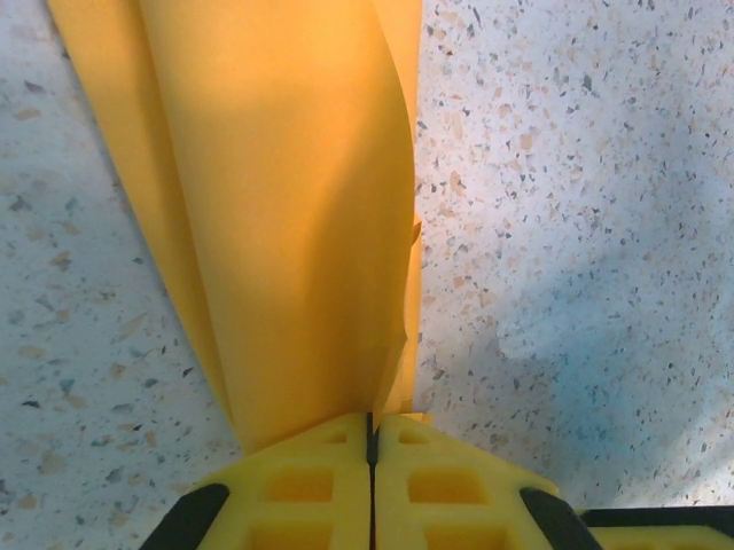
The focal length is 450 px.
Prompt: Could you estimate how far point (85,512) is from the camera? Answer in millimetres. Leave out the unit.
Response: 78

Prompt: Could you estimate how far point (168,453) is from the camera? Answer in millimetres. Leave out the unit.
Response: 83

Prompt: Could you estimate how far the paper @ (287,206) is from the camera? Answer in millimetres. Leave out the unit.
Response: 84

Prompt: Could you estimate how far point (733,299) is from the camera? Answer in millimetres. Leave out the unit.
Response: 166

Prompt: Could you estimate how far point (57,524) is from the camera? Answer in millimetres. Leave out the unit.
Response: 77

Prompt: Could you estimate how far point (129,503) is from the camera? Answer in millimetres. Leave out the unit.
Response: 81

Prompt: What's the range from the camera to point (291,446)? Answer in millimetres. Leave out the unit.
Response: 75

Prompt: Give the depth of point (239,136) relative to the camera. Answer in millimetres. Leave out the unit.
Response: 78

